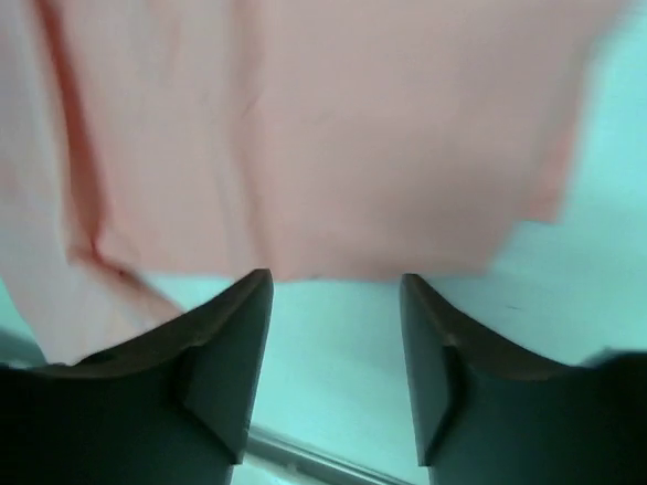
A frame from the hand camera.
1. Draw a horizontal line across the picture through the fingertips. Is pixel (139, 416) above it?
No
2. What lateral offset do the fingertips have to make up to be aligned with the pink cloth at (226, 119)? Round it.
Left: 0.07m
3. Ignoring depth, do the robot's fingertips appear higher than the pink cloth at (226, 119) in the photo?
No
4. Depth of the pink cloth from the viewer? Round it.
0.25m
